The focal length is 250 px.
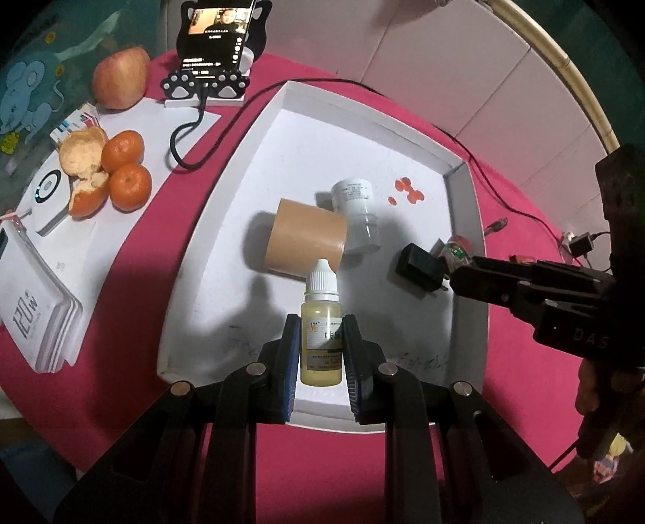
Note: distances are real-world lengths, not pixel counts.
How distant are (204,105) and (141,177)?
0.422 ft

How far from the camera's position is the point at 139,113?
0.202 m

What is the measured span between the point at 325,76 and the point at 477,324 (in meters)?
0.402

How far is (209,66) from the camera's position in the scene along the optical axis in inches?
7.66

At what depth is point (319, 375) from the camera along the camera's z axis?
0.106 meters

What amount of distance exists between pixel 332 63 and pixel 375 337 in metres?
0.399

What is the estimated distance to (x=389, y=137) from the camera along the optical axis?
0.273 m

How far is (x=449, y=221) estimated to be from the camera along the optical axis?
27.3 centimetres

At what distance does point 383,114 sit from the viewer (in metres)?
0.249

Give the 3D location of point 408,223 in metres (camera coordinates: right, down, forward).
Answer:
(0.094, -0.042, 0.249)

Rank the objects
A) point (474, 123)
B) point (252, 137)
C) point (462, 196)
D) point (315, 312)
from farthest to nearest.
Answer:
1. point (474, 123)
2. point (462, 196)
3. point (252, 137)
4. point (315, 312)

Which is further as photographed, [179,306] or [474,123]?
[474,123]

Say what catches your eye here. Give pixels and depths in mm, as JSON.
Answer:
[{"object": "white tray", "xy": [258, 133], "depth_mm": 207}, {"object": "dropper bottle", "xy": [321, 327], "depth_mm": 109}]

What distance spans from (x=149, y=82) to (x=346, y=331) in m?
0.403

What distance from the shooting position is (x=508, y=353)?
0.237 m

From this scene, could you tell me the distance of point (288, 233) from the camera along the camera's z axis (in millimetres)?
153

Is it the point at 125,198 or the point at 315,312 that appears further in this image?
the point at 125,198

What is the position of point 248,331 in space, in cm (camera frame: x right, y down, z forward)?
(-5.1, 4.9, 17.0)
